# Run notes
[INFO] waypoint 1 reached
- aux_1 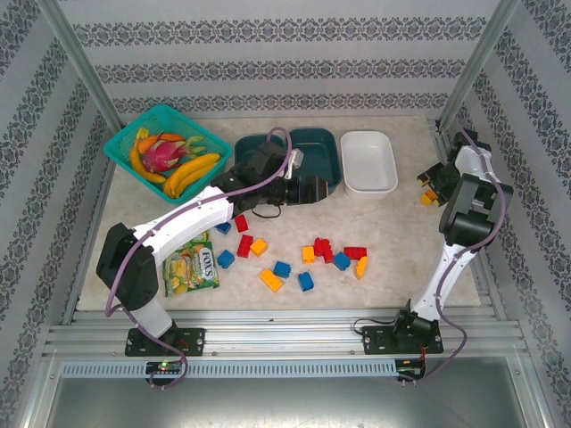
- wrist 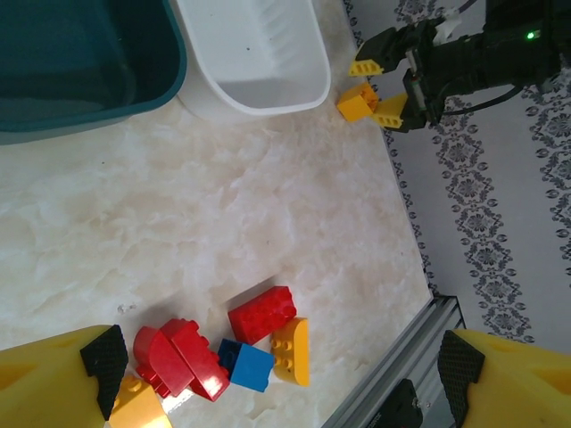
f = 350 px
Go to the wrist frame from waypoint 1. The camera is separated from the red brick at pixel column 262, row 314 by 322 mm.
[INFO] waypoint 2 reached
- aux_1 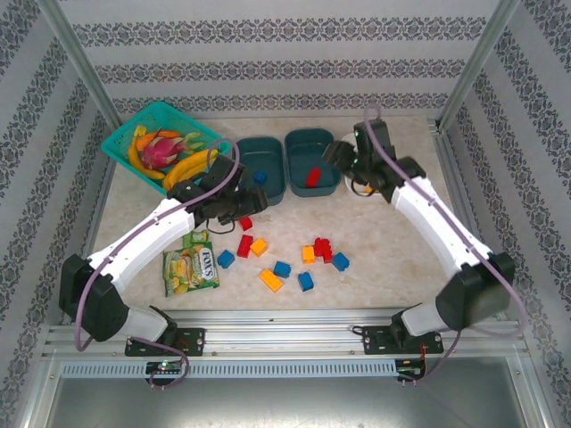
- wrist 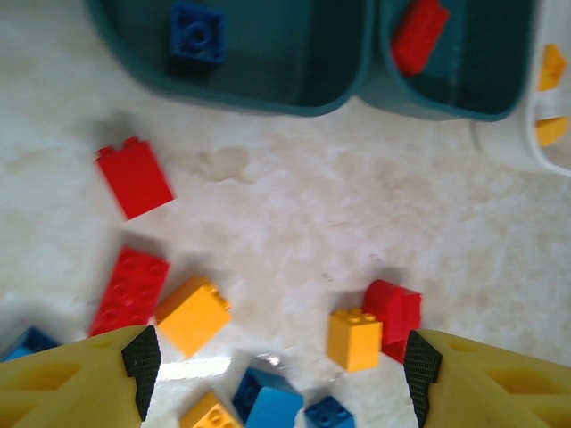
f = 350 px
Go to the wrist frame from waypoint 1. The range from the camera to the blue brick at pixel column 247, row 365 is 290 mm.
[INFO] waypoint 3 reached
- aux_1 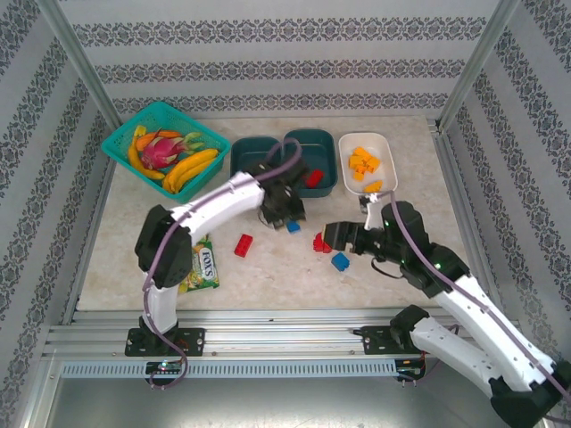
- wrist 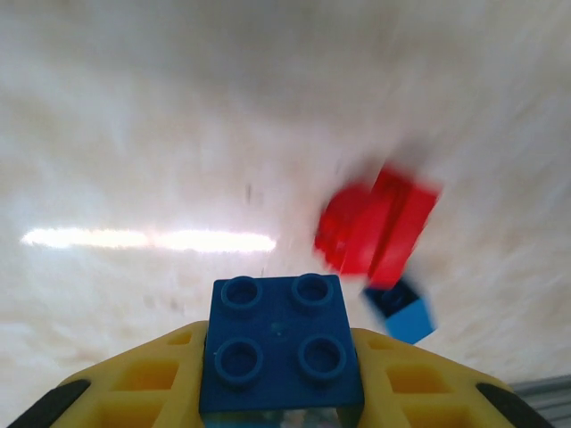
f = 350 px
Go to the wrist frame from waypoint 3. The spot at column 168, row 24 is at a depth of 147 mm.
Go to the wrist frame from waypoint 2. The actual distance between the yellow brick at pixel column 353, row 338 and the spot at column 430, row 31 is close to 270 mm.
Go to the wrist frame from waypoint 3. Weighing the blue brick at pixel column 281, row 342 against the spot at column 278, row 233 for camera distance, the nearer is the blue brick at pixel column 281, row 342.
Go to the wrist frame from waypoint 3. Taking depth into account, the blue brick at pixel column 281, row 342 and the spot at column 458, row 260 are 231 mm apart.
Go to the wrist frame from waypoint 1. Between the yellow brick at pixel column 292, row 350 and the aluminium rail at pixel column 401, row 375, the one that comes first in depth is the yellow brick.
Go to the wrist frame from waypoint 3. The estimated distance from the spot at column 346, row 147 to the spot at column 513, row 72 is 115 mm.
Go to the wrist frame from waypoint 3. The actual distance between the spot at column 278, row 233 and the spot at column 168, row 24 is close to 118 mm.
